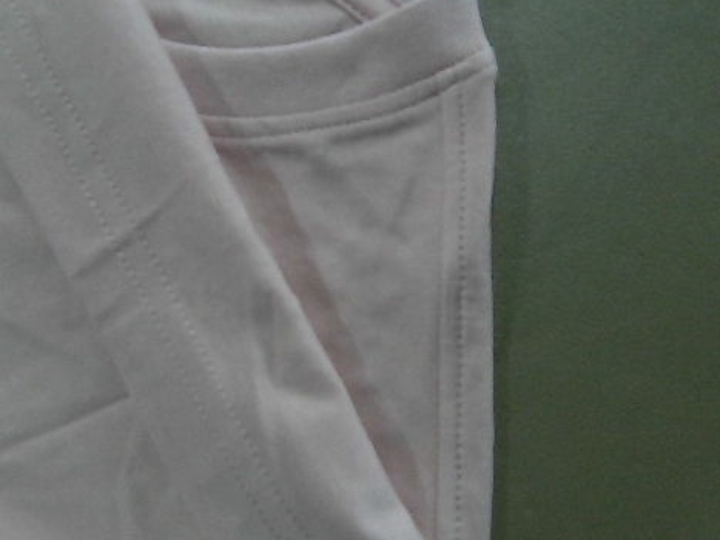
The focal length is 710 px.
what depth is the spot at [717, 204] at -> 15.3 cm.
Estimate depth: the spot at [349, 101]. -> 15.8 cm.
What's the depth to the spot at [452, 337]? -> 15.6 cm.
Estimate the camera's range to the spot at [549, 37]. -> 15.6 cm.
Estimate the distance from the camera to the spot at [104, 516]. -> 16.2 cm.
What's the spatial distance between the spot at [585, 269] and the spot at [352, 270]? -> 5.1 cm.
